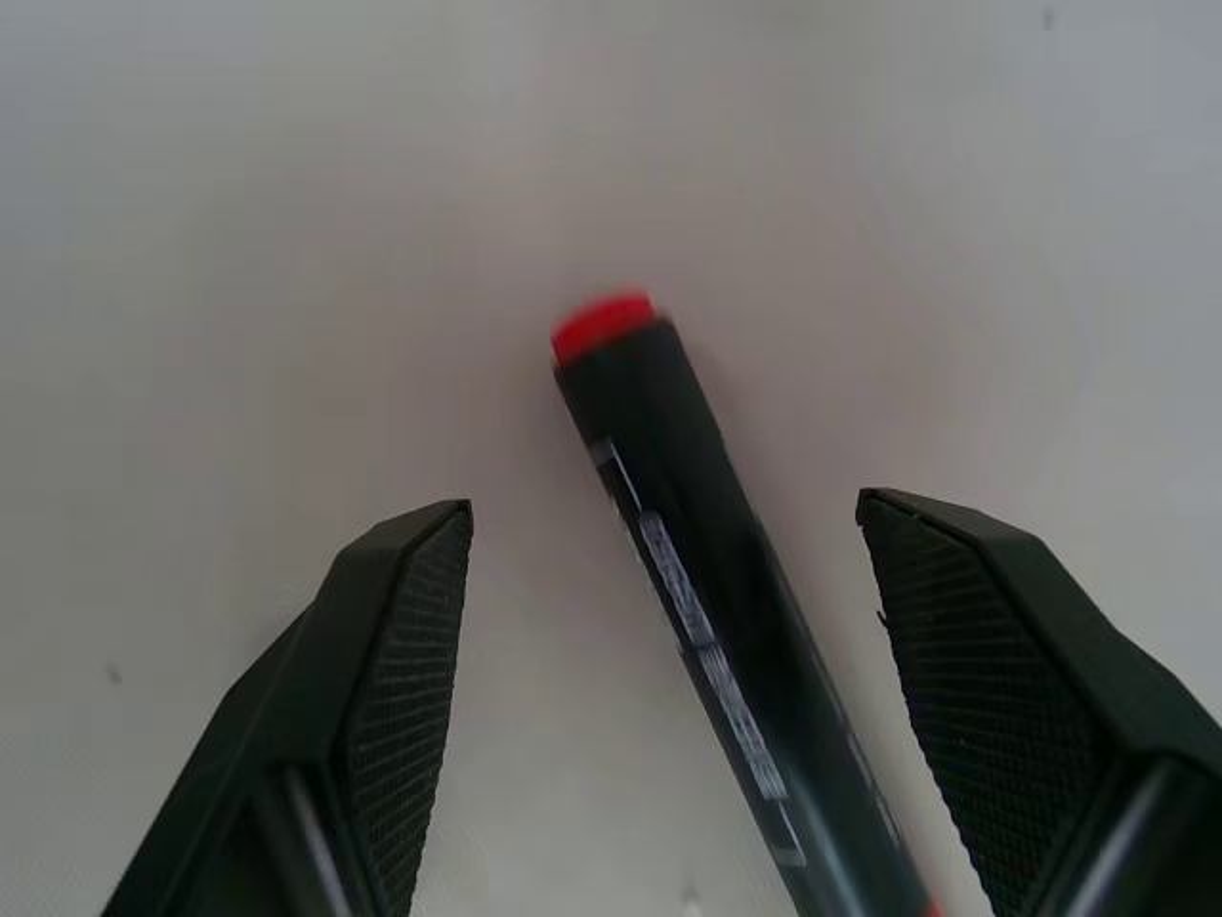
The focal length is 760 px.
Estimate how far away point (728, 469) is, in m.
0.113
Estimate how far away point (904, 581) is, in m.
0.091
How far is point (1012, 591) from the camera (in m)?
0.068
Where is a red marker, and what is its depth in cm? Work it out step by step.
Location: (716, 612)
Opposite edges: (681, 647), (792, 596)
Span in the image = sqrt((792 - 681)**2 + (647 - 596)**2) = 122 px
Physical span ~ 1.8 cm
Depth = focal length * physical span / span in the image = 760 * 1.8 / 122 = 11.2 cm
